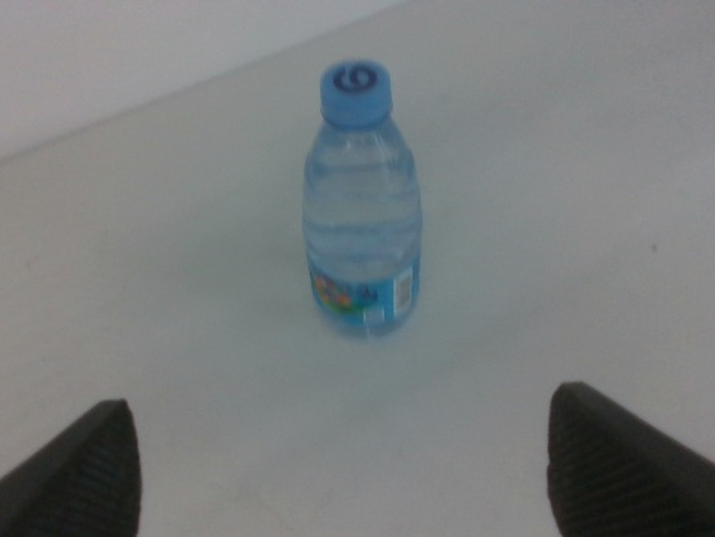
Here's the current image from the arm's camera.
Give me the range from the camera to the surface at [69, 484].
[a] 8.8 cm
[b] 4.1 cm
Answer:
a
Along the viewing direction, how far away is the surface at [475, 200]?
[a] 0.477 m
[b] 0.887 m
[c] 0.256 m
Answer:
a
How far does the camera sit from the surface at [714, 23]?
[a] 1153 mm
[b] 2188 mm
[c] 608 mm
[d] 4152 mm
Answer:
c
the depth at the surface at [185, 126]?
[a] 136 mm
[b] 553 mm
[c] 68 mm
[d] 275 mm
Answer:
b
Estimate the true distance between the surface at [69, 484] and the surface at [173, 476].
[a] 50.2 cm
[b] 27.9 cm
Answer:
b
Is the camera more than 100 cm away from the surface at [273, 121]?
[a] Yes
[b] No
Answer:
b
